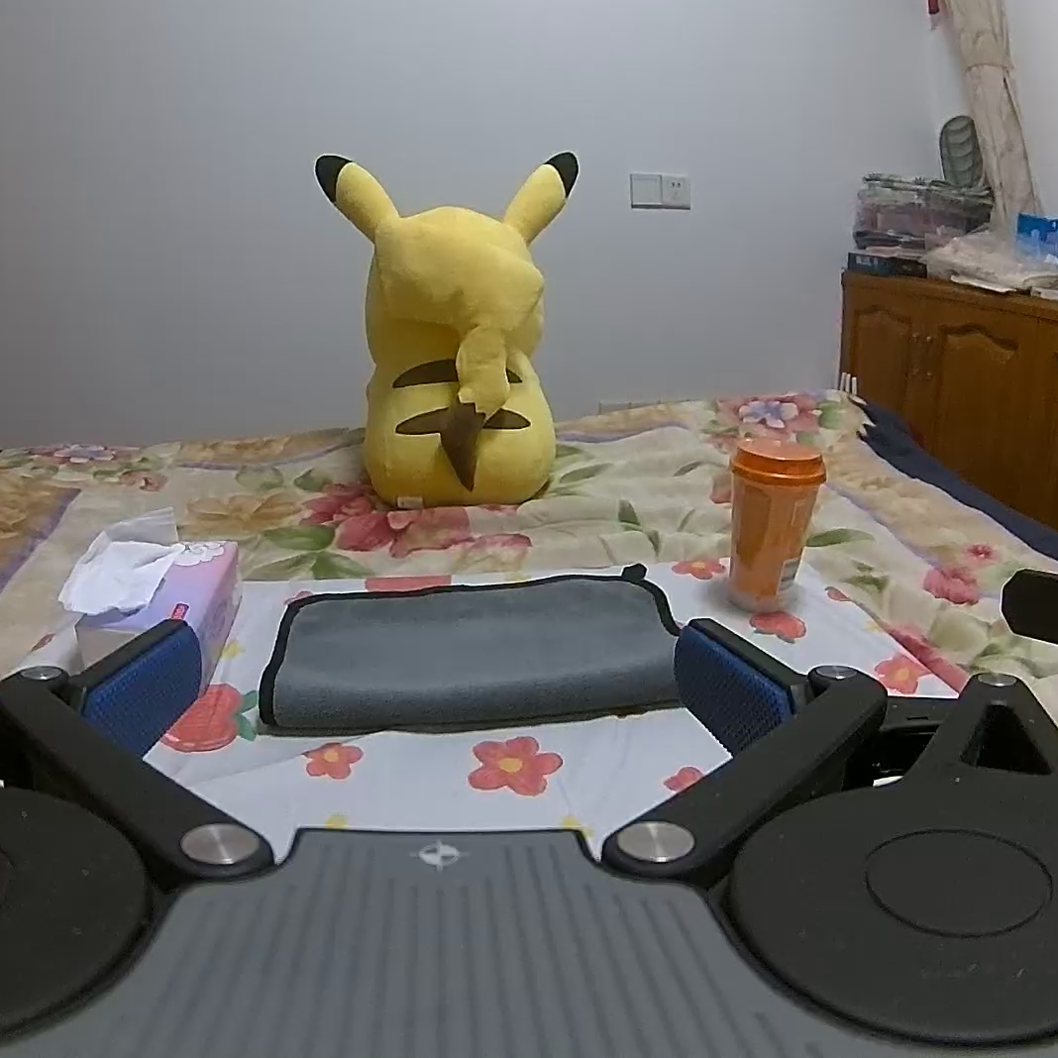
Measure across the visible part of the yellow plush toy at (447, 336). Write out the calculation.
Physical span ≈ 35.4 cm
Edges: (447, 207), (449, 503)
Apparent span = √((449 − 447)² + (503 − 207)²) = 296 px
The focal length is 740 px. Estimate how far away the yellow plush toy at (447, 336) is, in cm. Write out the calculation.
Depth = focal length × physical span ÷ apparent span = 740 × 35.4 ÷ 296 = 88.5 cm
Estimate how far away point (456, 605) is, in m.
0.590
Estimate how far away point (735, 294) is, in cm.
190.0
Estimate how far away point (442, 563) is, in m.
0.733
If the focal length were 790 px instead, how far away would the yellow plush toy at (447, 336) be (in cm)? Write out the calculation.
Depth = focal length × physical span ÷ apparent span = 790 × 35.4 ÷ 296 = 94.5 cm
